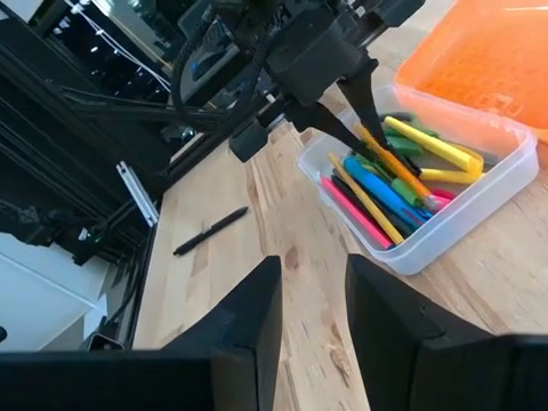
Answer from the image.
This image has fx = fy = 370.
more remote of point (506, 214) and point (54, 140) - point (54, 140)
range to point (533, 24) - 33.3 cm
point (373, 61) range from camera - 28.2 cm
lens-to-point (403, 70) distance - 40.4 cm
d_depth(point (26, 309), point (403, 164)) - 268.0 cm
